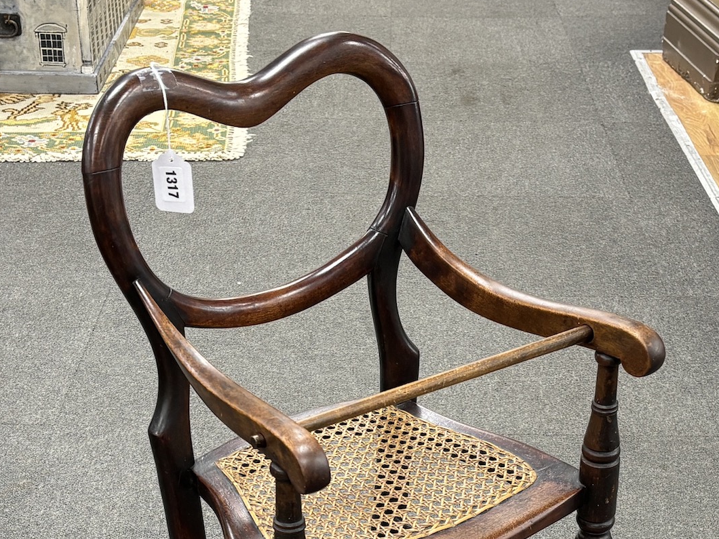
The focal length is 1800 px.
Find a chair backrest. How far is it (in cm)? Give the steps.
Location: (251, 114)
Endpoints: (85, 154), (402, 214)
Apparent size = √((402 − 85)² + (214 − 154)²) = 323 px
Physical size ≈ 29.0 cm
Depth = focal length × physical size ÷ apparent size = 1800 × 29.0 ÷ 323 = 161.6 cm
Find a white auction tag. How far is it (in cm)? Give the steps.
Location: (173, 184)
Endpoints: (165, 152), (180, 213)
Apparent size = √((180 − 165)² + (213 − 152)²) = 63 px
Physical size ≈ 5.8 cm
Depth = focal length × physical size ÷ apparent size = 1800 × 5.8 ÷ 63 = 165.7 cm
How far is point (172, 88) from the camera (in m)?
1.55
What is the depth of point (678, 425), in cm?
245.7
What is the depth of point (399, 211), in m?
1.72
